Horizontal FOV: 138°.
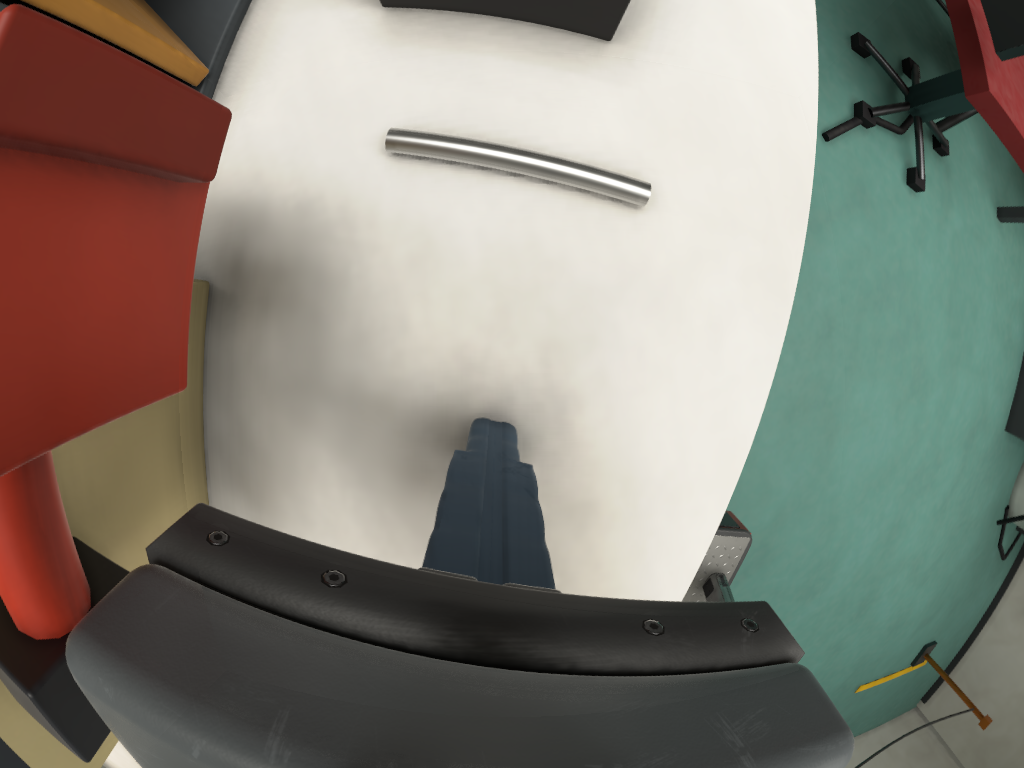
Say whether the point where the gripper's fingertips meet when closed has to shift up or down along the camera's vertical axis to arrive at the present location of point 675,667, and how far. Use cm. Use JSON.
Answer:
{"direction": "down", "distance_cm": 2.0}

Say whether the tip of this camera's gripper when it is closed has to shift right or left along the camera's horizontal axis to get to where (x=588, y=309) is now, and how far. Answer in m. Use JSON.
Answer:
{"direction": "right", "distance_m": 0.046}

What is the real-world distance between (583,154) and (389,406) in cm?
15.2

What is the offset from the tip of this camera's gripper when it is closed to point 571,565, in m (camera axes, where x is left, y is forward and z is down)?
(-0.044, 0.019, 0.075)

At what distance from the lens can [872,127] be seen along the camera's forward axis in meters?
0.889

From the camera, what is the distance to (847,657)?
58.18 inches

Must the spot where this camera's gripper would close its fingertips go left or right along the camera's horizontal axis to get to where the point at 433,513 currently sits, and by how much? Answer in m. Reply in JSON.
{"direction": "left", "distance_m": 0.031}

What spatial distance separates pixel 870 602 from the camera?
1372 mm

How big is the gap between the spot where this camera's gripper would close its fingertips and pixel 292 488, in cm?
11.6

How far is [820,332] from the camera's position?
1056 millimetres

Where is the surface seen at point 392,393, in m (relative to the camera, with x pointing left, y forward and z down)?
(0.058, 0.199, 0.005)

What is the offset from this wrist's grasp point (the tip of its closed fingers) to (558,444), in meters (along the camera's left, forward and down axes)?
(-0.033, 0.001, 0.001)

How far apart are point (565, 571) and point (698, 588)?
1056mm

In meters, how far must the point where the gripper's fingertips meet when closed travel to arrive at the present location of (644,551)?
0.112

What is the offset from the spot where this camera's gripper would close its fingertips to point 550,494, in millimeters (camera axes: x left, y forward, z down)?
(-30, 8, 28)

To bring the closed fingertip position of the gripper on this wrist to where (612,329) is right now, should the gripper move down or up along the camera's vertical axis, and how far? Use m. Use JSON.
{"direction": "up", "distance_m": 0.054}

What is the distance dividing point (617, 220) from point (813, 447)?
1381 mm

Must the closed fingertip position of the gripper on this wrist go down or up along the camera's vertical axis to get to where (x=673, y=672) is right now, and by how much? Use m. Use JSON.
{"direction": "down", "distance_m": 0.021}

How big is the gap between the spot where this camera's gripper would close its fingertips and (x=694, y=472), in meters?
0.112

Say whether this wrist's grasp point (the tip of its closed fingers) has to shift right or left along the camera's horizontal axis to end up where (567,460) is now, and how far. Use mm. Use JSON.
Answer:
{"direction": "right", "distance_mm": 38}
